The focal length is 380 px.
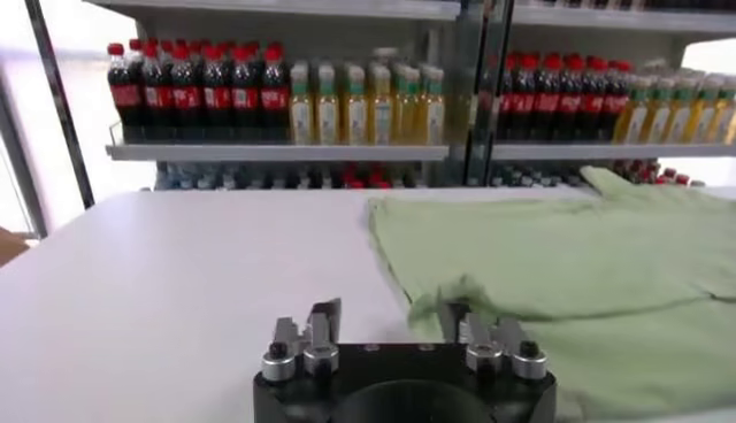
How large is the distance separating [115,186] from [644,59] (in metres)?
2.140

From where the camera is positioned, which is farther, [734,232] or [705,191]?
[705,191]

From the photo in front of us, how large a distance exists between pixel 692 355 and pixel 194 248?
0.412 metres

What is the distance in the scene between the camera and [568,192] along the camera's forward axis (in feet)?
1.779

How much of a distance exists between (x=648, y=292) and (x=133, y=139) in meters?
1.093

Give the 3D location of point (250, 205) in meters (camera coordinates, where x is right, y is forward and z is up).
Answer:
(-0.146, 0.468, 0.015)

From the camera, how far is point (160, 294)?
305 millimetres

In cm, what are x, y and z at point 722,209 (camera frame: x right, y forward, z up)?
(47.3, 50.2, 1.0)

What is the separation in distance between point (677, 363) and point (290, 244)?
0.322m

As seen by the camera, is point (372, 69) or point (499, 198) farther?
point (372, 69)

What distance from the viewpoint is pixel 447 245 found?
39.2 cm

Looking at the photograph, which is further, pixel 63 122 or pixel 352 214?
pixel 63 122

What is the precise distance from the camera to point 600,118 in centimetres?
112.2

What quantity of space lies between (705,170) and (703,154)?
81.2cm

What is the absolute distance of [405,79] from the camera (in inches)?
39.79

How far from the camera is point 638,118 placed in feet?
3.680

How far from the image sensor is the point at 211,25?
45.53 inches

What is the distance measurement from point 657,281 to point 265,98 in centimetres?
89.3

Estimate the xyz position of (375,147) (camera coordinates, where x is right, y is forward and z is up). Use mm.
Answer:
(20, 1027, 188)

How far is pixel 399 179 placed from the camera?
1.228 m

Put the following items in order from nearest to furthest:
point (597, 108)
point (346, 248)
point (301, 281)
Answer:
point (301, 281) < point (346, 248) < point (597, 108)

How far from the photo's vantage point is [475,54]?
0.903 meters

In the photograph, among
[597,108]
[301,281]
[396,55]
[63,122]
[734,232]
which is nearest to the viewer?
[301,281]
